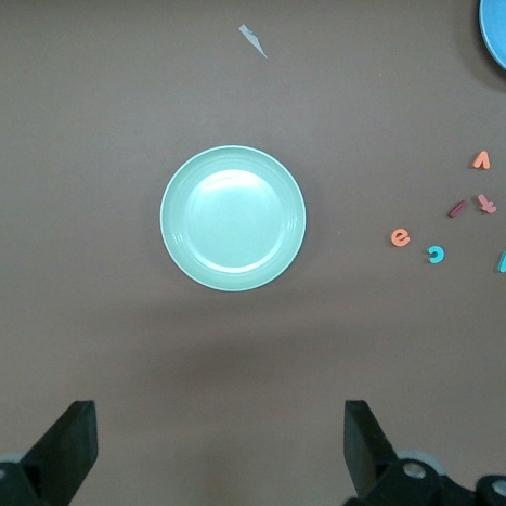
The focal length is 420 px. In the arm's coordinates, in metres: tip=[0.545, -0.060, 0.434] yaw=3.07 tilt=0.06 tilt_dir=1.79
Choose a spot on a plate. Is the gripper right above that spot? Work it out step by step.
Plate: pixel (234, 205)
Where the gripper would land: (235, 250)
Gap right in the image ~ 0.000 m
Gap up in the image ~ 0.063 m
Image right, in the arm's axes = (cos(yaw), sin(yaw)) = (cos(3.07), sin(3.07)) = (-0.997, 0.072)
Image up, in the arm's axes = (-sin(yaw), cos(yaw)) = (-0.072, -0.997)
Move = gap right * image right + gap up * image up = 0.000 * (-0.997, 0.072) + 0.063 * (-0.072, -0.997) = (-0.005, -0.063) m
New position = tip + move = (0.545, -0.060) + (-0.005, -0.063) = (0.540, -0.123) m
Distance to move = sqrt((-0.005)**2 + (-0.063)**2) = 0.063 m
Lined up (within 0.02 m)? 0.063 >= 0.02, so no
